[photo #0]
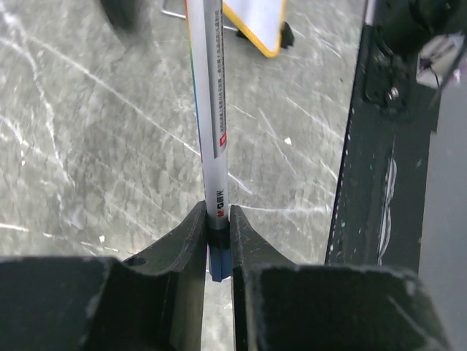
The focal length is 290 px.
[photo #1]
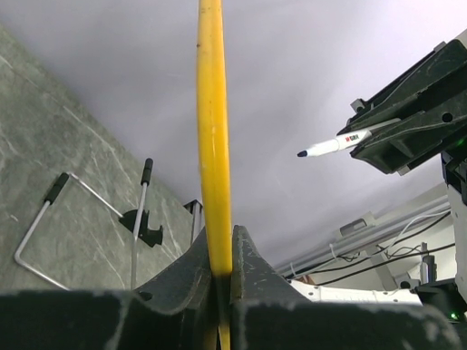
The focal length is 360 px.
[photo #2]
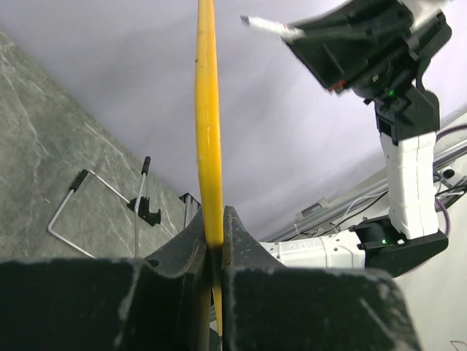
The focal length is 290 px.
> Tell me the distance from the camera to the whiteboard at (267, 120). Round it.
28 in
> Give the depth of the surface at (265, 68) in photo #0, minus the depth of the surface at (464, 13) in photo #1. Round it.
-8 in
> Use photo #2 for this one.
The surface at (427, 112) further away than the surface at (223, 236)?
yes
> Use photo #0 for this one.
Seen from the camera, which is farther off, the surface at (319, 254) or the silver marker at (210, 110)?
the surface at (319, 254)
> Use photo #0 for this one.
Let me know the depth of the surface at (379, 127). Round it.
15 in
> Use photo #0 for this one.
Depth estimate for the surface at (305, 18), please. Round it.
15 in
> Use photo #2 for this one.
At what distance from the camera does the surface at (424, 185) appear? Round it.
17 in
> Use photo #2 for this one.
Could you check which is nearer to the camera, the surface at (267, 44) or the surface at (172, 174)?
the surface at (267, 44)
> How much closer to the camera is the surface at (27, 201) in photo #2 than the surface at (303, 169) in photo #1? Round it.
14 in
